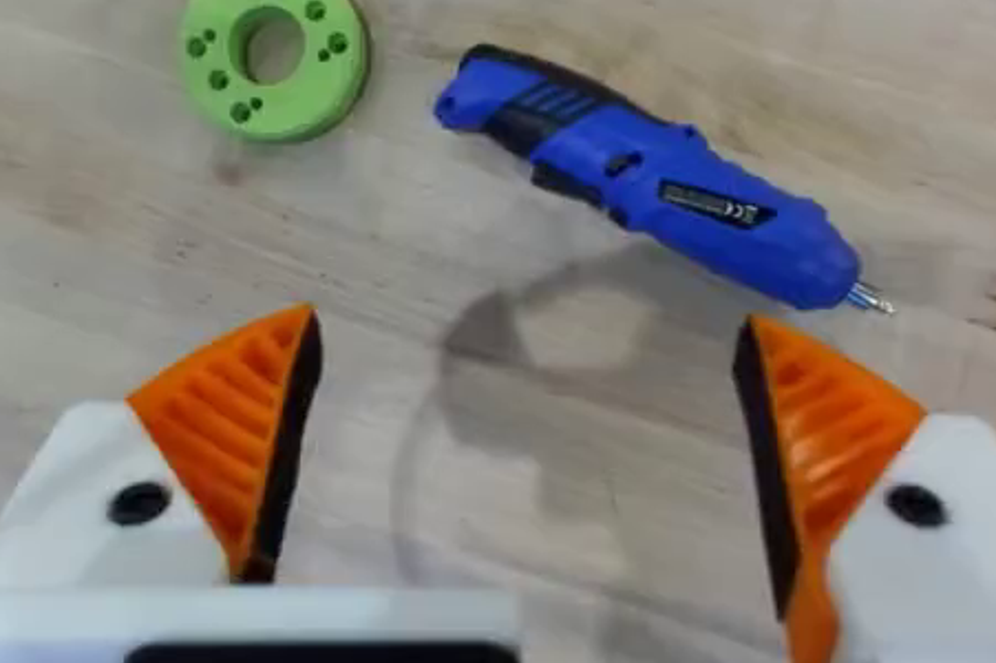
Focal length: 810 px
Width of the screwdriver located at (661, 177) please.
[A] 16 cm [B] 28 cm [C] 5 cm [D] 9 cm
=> [C]
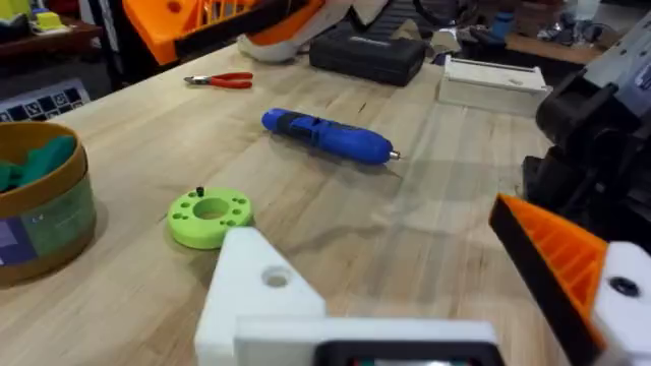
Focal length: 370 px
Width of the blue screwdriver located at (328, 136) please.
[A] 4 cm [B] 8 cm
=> [A]
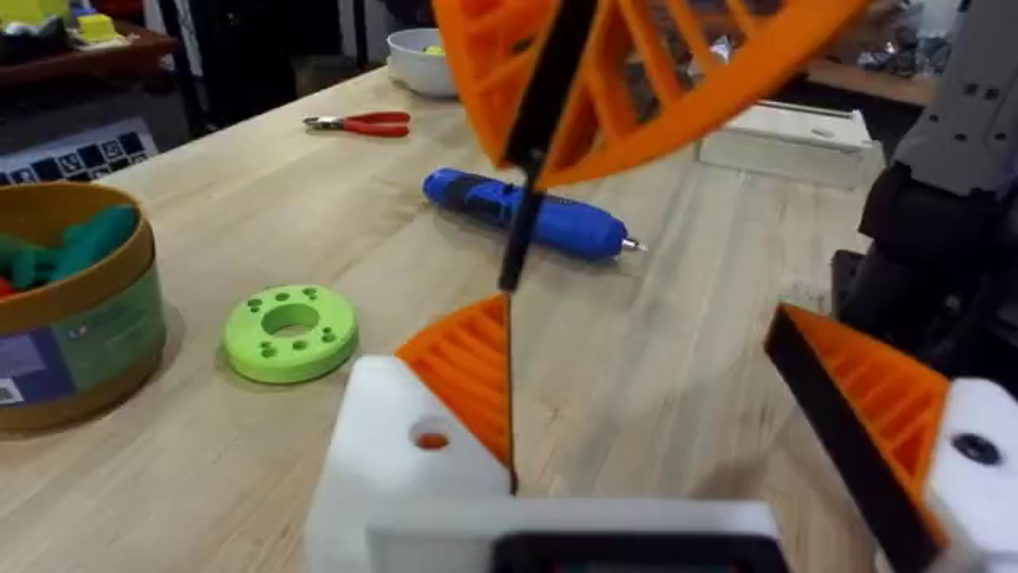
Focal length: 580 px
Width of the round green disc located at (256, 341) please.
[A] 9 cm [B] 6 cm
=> [A]
